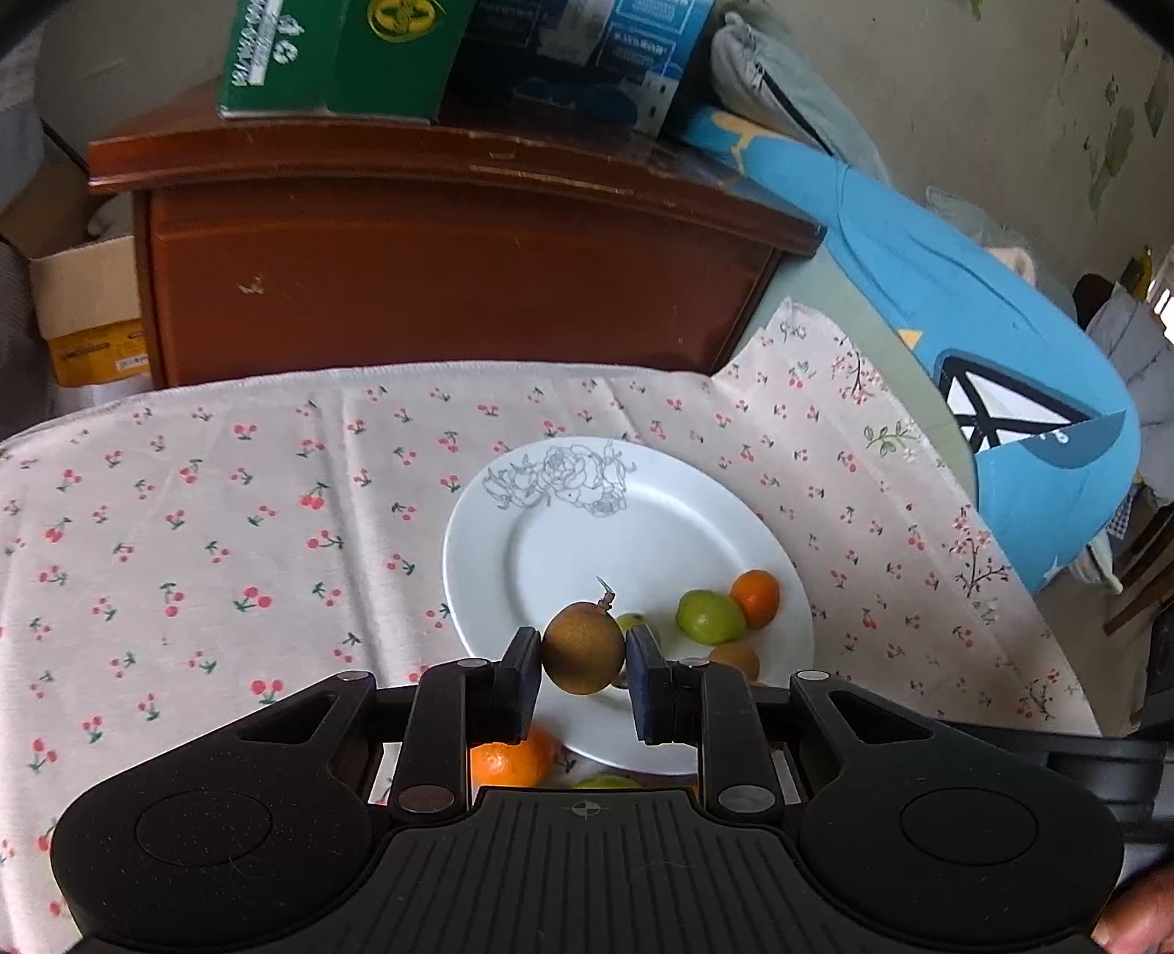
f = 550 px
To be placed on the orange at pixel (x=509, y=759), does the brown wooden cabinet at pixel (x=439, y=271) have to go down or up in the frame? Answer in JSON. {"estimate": "down"}
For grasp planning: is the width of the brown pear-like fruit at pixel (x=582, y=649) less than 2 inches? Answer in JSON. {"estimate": true}
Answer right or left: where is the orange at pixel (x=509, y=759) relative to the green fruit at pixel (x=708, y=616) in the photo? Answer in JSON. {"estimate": "left"}
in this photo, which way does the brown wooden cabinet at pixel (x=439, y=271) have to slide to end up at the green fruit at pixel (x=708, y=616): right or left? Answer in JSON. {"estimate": "right"}
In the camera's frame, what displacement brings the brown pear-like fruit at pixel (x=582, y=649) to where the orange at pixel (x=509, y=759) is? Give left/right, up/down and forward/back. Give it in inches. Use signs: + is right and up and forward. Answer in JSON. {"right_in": -1.1, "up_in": -2.1, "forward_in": 1.5}
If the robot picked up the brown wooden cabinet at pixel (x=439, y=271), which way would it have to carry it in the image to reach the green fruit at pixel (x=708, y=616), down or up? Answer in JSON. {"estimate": "down"}
